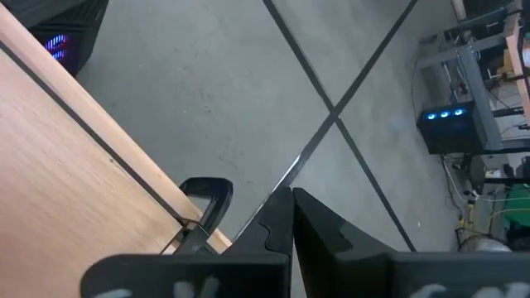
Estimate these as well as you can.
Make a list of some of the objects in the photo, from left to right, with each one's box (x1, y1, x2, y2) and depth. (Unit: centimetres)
1. black clamp: [166, 177, 234, 254]; 15.7 cm
2. black computer tower: [417, 101, 487, 154]; 261.3 cm

